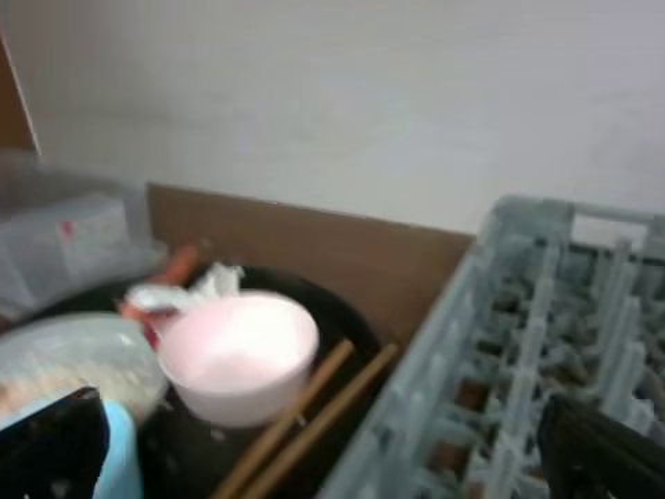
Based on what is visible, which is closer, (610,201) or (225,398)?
(225,398)

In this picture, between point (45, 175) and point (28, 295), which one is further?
point (45, 175)

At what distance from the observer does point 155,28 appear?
72.7cm

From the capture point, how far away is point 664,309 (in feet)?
1.389

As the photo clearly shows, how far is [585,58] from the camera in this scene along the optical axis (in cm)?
50.8

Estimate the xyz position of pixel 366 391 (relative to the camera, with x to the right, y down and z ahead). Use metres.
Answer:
(0.026, 0.109, 0.345)

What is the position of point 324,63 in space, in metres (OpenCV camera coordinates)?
(-0.011, -0.263, 0.633)

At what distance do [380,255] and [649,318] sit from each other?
0.289m

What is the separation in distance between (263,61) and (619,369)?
59.9 centimetres

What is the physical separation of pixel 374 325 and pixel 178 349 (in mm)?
191

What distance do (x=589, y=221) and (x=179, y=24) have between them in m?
0.652

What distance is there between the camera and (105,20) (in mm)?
763

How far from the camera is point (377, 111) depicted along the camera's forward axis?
0.629 meters

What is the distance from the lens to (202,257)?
585 millimetres

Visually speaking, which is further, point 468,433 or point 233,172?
point 233,172

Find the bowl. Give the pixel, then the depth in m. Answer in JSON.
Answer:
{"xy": [236, 352], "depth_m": 0.391}

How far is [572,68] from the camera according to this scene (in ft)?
1.694

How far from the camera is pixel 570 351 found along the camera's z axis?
37.1cm
